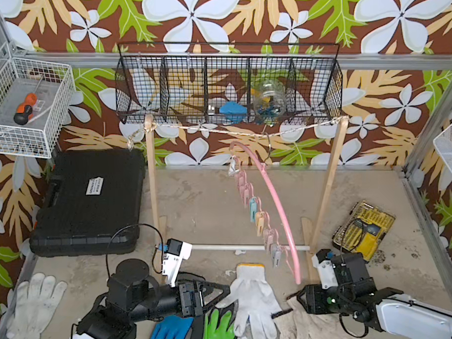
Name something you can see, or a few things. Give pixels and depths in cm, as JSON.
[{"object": "black wire basket", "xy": [209, 84], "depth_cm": 99.4}, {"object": "white glove", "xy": [37, 298], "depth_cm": 93.6}, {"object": "black plastic tool case", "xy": [91, 206], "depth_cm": 104.2}, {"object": "clear bottle in basket", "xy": [272, 91], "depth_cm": 93.9}, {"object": "wooden drying rack frame", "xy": [313, 241], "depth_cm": 96.9}, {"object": "white cotton glove", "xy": [254, 302], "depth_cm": 92.2}]
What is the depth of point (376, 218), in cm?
107.0
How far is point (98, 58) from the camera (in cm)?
95.5
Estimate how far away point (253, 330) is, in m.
0.880
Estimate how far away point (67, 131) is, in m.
1.154
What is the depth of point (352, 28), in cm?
90.3
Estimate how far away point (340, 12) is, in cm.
87.4
